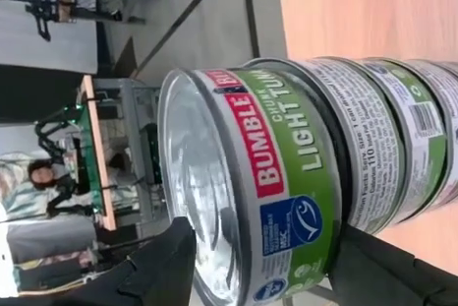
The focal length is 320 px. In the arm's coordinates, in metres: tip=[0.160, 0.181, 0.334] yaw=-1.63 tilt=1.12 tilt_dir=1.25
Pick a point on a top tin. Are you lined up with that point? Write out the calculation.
Top tin: at (250, 186)
Where the gripper would land, going straight down: (258, 235)
Error right in the image: about 0.020 m (measured in the arm's xy plane; from this camera angle, the point appears left of the landing spot)
Error up in the image: about 0.020 m
Image right, in the arm's axes = (cos(yaw), sin(yaw)) = (cos(-1.63), sin(-1.63)) = (-0.059, -0.998)
Image up, in the arm's axes = (-sin(yaw), cos(yaw)) = (0.998, -0.059)
Move = error right * image right + error up * image up = 0.020 * (-0.059, -0.998) + 0.020 * (0.998, -0.059) = (0.019, -0.021) m
New position = tip + move = (0.160, 0.181) + (0.019, -0.021) = (0.179, 0.160) m
Distance to move = sqrt(0.019^2 + (-0.021)^2) = 0.028 m
Lined up (within 0.02 m)? 0.028 >= 0.02, so no
